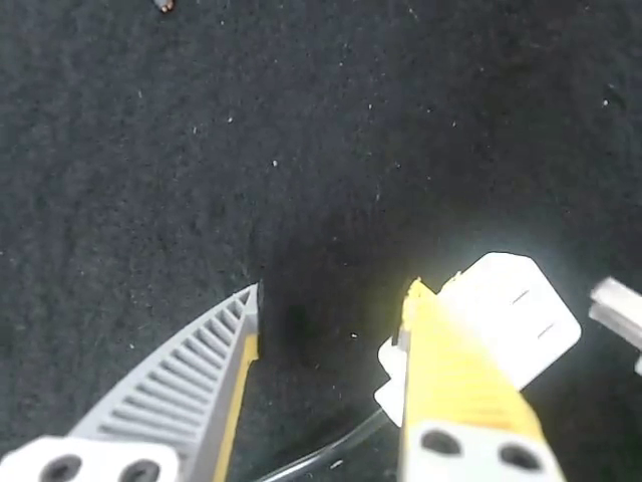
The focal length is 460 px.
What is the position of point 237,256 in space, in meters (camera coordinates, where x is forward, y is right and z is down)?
(0.136, -0.021, 0.007)

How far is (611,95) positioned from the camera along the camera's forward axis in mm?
145

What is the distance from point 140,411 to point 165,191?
0.069 meters

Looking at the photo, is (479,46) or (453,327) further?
(479,46)

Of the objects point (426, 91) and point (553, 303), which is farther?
point (426, 91)

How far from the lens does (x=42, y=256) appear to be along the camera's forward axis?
5.17 inches

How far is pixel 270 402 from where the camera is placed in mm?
137

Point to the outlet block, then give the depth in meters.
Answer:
(522, 306), 0.118 meters

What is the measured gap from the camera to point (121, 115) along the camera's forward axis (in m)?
0.133

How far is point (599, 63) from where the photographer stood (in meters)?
0.144

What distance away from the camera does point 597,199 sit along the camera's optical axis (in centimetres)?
14.5

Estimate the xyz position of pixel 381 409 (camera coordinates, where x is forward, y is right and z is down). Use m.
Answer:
(0.139, 0.022, 0.053)

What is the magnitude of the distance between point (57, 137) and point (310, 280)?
8.4cm

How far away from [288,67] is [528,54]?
75mm

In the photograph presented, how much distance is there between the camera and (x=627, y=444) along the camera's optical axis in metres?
0.146

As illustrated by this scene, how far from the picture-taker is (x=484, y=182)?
142 millimetres

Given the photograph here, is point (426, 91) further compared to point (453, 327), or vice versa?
point (426, 91)
